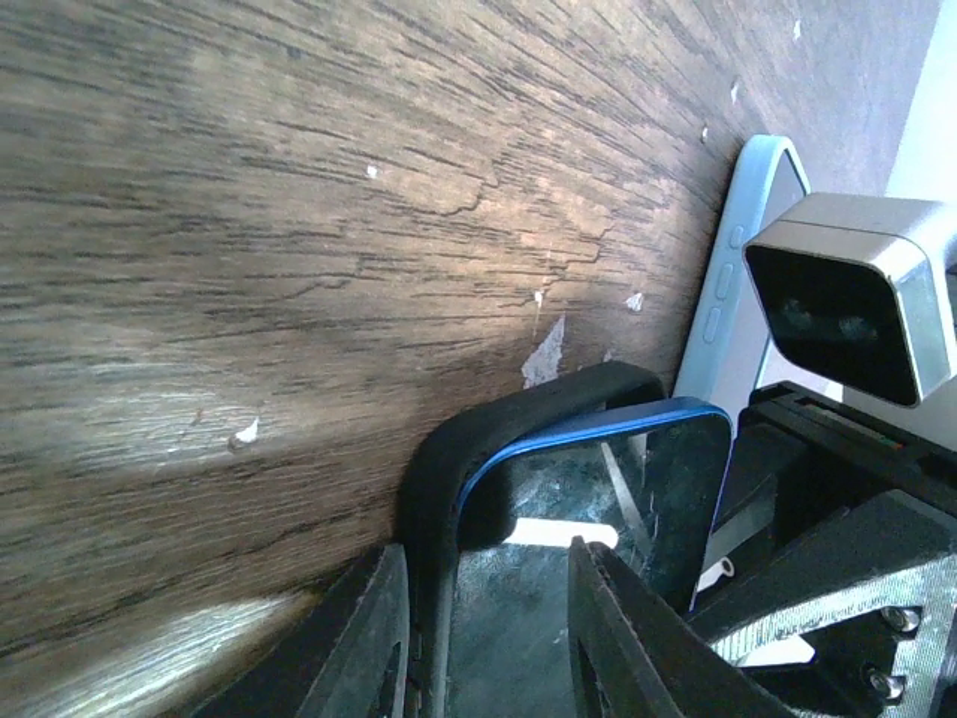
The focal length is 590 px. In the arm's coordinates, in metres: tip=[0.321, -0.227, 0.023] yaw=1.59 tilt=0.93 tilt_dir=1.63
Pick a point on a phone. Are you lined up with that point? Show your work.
Phone: pixel (728, 340)
Where the gripper would land if it went straight down: (476, 571)
Gap right in the picture ≈ 0.128 m
Gap up in the picture ≈ 0.002 m
Picture right, in the arm's axes = (cos(yaw), sin(yaw)) = (cos(1.59), sin(1.59)) = (-0.019, 1.000)
Picture up, in the arm's axes = (-sin(yaw), cos(yaw)) = (-1.000, -0.019)
Move = gap right × picture right + gap up × picture up = 0.128 × (-0.019, 1.000) + 0.002 × (-1.000, -0.019) = (-0.004, 0.128) m
New position = tip + move = (0.321, -0.227) + (-0.004, 0.128) = (0.317, -0.099) m
Distance to move = √((-0.004)² + 0.128²) = 0.128 m
Lined up (within 0.02 m)? 0.128 ≥ 0.02, so no
